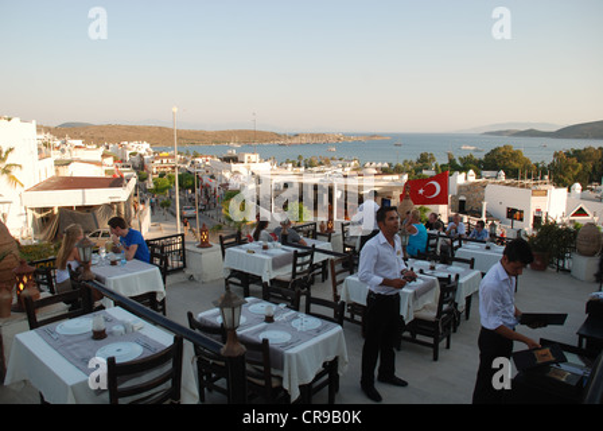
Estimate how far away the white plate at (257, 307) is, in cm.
440.2
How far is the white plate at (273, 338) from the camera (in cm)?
368.4
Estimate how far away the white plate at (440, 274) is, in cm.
614.3
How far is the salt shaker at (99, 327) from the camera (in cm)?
349.6
